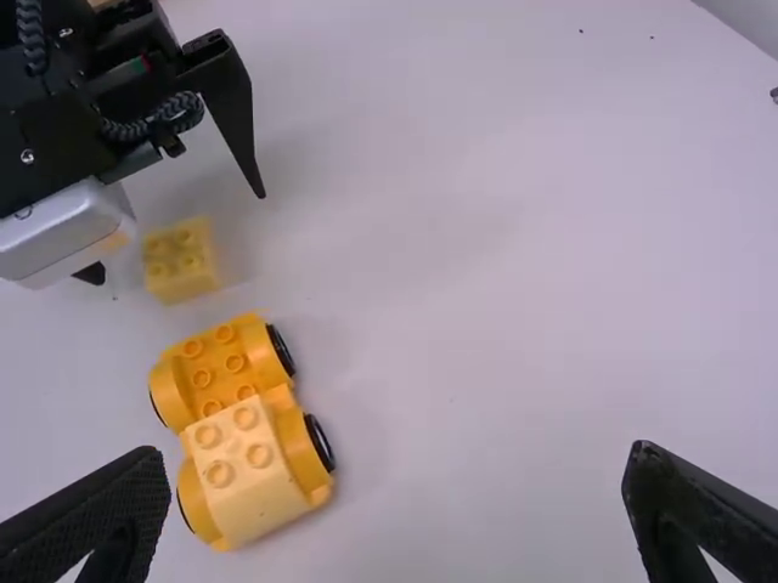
Query: How much distance separates the camera from the yellow block at (184, 260)?
1) 0.245 meters
2) 0.124 meters
Result: 1) 0.245 meters
Query: The yellow block at (184, 260): how wide?
1) 0.036 meters
2) 0.070 meters
Result: 1) 0.036 meters
Query: what is distance between the paler block at (244, 467) and the yellow block at (184, 260)
1) 0.119 meters
2) 0.245 meters
Result: 1) 0.119 meters
